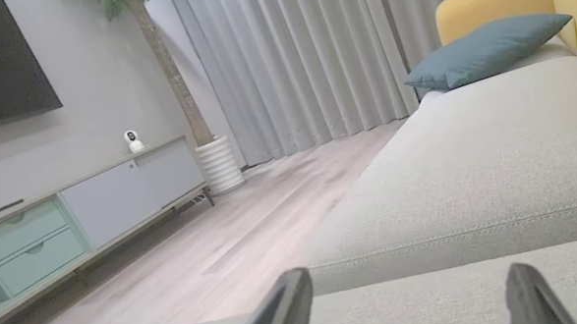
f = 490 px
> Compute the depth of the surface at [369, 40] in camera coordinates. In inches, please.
147.6 in
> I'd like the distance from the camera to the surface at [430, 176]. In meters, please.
0.695 m
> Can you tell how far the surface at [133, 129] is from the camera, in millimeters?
3581 mm
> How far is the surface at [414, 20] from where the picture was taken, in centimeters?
359.7 cm
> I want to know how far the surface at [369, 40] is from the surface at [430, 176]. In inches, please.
126.5 in
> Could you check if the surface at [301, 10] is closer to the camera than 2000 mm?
Nope
